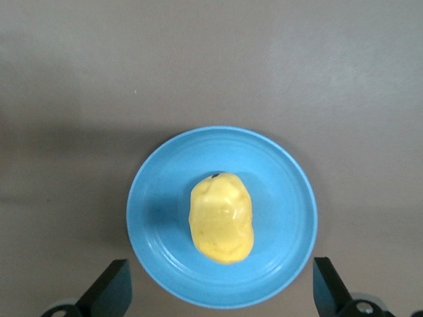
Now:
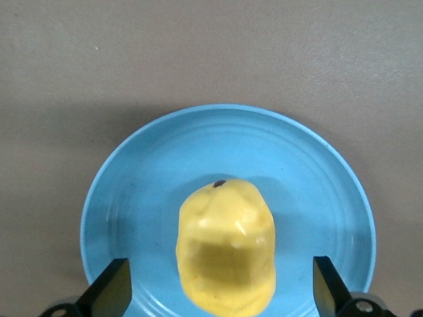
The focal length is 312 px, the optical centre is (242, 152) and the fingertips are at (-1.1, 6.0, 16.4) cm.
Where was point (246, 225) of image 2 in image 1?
[232, 199]
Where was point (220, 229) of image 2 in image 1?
[216, 202]
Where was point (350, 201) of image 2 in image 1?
[300, 186]
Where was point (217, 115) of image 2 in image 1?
[213, 133]
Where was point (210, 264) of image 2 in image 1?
[211, 223]
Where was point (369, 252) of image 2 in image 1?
[313, 219]
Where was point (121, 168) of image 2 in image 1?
[152, 169]
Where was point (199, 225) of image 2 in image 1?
[203, 200]
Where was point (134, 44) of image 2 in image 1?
[158, 86]
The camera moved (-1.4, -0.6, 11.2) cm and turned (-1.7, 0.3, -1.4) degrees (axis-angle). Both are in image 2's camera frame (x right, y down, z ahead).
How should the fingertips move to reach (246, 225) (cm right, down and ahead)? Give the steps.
Same point in image 1: (232, 199)
Lens distortion: small
With the camera's turn undone = (232, 199) rotated by (1.7, -0.3, 1.4) degrees = (229, 189)
Disparity in y = 189 - 225 = -36 px
Pixels from centre = 189 - 152 = 37 px
Depth = (focal length * move down - pixels from centre * move ahead) / disparity = (312 * (-0.6) - 37 * 11.2) / (-36) = (-187.2 - 414.4) / (-36) = -601.6 / (-36) = 16.7 cm
Right of the camera = (x - centre x) * depth / focal length = (246 - 242) * 16.7 / 312 = 0.2 cm
Down from the camera = (y - centre y) * depth / focal length = (225 - 152) * 16.7 / 312 = 3.9 cm
From the fingertips = (right, down, depth) - fingertips = (0.2, 3.9, 16.7) - (-1.1, 6.0, 16.4) = (1.3, -2.1, 0.3) cm
Is that point where the fingertips would close? no
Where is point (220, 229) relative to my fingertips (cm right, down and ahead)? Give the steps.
Same point in image 1: (216, 202)
Lens distortion: small
With the camera's turn undone = (216, 202) rotated by (1.7, -0.3, 1.4) degrees = (213, 192)
Disparity in y = 192 - 229 = -37 px
Pixels from centre = 192 - 152 = 40 px
Depth = (focal length * move down - pixels from centre * move ahead) / disparity = (312 * (-0.6) - 40 * 11.2) / (-37) = (-187.2 - 448) / (-37) = -635.2 / (-37) = 17.2 cm
Right of the camera = (x - centre x) * depth / focal length = (220 - 242) * 17.2 / 312 = -1.2 cm
Down from the camera = (y - centre y) * depth / focal length = (229 - 152) * 17.2 / 312 = 4.2 cm
From the fingertips = (right, down, depth) - fingertips = (-1.2, 4.2, 17.2) - (-1.1, 6.0, 16.4) = (-0.1, -1.8, 0.8) cm
Is that point where the fingertips would close? maybe
